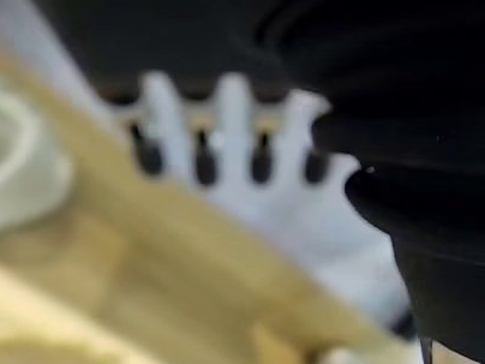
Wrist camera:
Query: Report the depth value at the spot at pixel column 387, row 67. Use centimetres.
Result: Roughly 6.4 centimetres.
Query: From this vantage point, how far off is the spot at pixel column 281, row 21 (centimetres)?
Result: Estimated at 7.2 centimetres.
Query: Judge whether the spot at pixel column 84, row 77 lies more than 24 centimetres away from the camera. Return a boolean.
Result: false
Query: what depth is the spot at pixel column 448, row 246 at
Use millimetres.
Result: 66 millimetres from the camera.
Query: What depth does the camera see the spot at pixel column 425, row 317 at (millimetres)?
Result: The camera is 85 millimetres from the spot at pixel column 425, row 317.
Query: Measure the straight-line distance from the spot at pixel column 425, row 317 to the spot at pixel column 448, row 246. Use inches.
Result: I'd say 1.2 inches.
